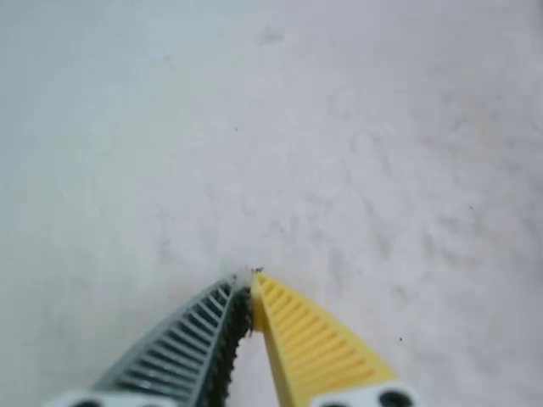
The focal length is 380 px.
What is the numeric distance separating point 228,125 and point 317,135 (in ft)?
0.18

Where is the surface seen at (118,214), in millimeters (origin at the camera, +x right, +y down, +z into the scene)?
(-86, 5, 214)

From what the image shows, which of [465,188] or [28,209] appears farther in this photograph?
[28,209]

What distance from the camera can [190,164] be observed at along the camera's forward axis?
0.731 ft

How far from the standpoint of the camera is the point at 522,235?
0.560ft

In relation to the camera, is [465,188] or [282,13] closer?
[465,188]

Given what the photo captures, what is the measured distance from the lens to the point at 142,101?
0.26m

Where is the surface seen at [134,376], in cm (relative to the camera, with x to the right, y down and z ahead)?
(-3.0, 3.7, 8.3)

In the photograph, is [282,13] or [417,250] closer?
[417,250]

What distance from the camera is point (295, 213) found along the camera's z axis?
0.640 feet

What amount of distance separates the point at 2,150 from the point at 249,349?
22.2 cm

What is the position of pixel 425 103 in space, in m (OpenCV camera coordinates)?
(0.086, -0.057, 0.216)

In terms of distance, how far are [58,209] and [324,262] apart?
0.16 meters

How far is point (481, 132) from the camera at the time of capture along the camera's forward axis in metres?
0.20

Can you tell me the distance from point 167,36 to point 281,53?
0.10m

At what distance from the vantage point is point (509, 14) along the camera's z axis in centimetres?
24.4

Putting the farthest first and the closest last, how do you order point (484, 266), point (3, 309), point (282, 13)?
point (282, 13) > point (3, 309) > point (484, 266)

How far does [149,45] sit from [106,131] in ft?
0.29

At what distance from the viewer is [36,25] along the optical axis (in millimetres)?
338

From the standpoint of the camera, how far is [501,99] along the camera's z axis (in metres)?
0.21

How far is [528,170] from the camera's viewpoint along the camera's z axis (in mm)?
185

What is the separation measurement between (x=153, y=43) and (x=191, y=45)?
0.03 metres

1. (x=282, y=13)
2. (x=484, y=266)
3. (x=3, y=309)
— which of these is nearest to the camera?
(x=484, y=266)
